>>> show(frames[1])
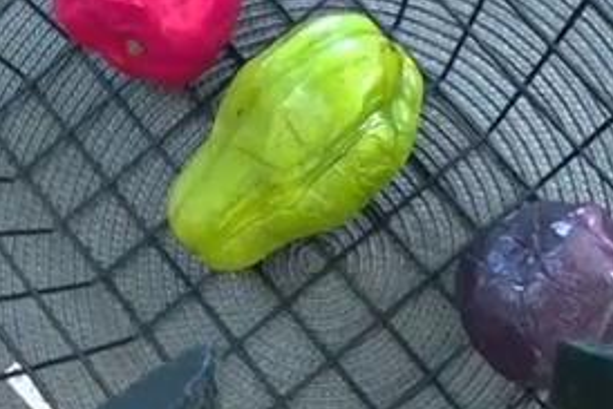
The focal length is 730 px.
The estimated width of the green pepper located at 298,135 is 0.063m.
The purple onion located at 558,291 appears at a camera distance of 0.227m.
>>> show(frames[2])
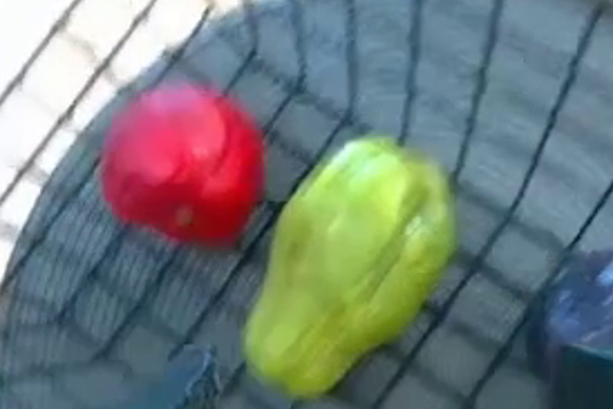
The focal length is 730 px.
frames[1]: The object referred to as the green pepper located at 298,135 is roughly 0.102m long.
